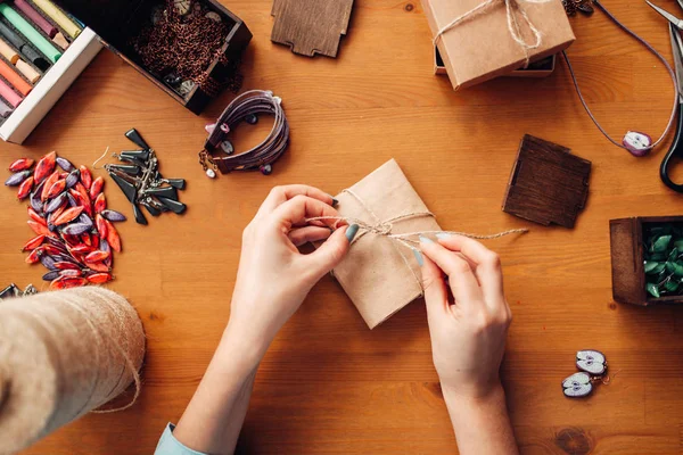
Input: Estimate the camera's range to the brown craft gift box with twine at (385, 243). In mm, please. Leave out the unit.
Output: 442
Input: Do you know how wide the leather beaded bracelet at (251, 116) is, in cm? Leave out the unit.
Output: 7.7
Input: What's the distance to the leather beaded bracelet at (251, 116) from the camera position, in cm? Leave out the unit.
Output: 46.6
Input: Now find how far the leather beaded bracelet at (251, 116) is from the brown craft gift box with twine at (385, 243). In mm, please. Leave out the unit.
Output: 143
